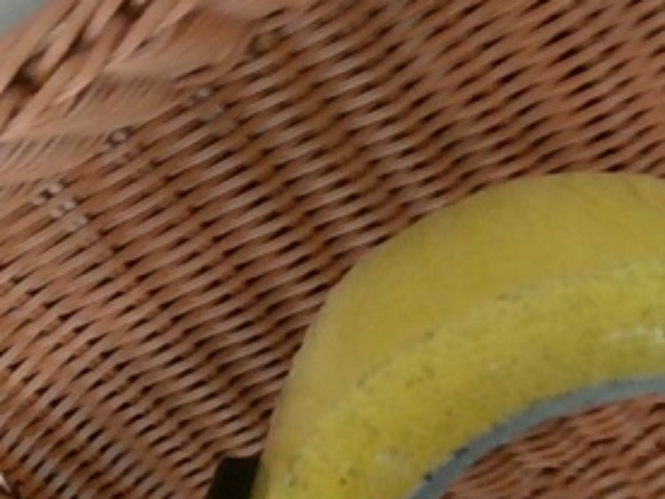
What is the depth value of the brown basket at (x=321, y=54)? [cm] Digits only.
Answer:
24.0
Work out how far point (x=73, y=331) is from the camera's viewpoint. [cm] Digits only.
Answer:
27.3
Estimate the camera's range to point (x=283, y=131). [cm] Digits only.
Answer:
25.0
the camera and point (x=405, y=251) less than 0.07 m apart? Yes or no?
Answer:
No
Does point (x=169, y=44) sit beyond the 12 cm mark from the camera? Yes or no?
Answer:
Yes
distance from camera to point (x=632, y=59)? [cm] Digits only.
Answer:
25.1
